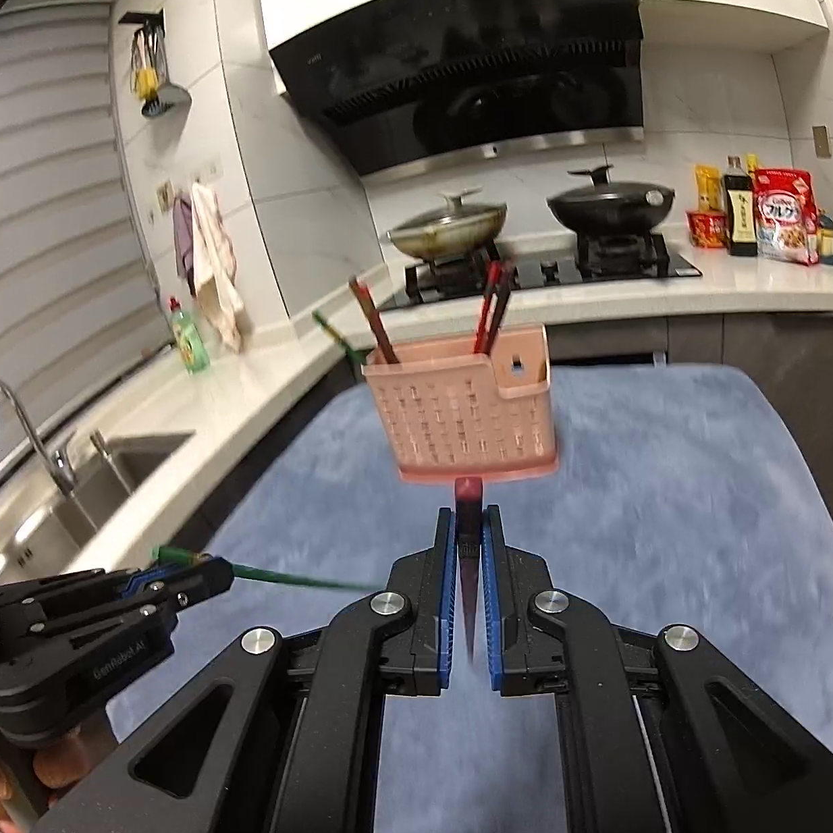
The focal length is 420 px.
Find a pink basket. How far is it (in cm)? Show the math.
Pixel: (458, 414)
Edges: (381, 419), (549, 399)
Size in pixels = sqrt((549 - 381)**2 + (419 - 399)**2) = 169 px
Physical size ~ 17.7 cm
Depth = focal length * physical size / size in pixels = 420 * 17.7 / 169 = 44.0 cm
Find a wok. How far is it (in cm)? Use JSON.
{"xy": [439, 234], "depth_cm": 90.6}
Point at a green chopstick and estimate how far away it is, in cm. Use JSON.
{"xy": [165, 554], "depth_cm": 15.9}
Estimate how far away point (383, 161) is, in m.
1.104
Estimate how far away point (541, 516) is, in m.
0.392
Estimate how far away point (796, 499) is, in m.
0.315
